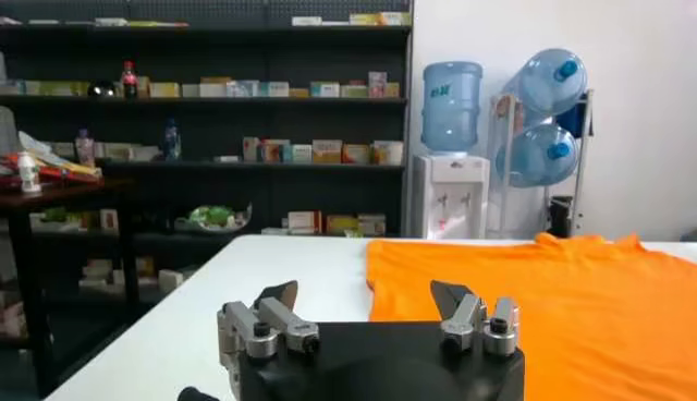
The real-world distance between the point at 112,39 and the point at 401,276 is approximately 1.94 metres.
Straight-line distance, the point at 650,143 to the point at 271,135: 2.02 metres.
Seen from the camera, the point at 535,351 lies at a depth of 0.36 metres.
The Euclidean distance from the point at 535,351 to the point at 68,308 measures 2.26 metres.
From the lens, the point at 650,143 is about 1.89 metres away.
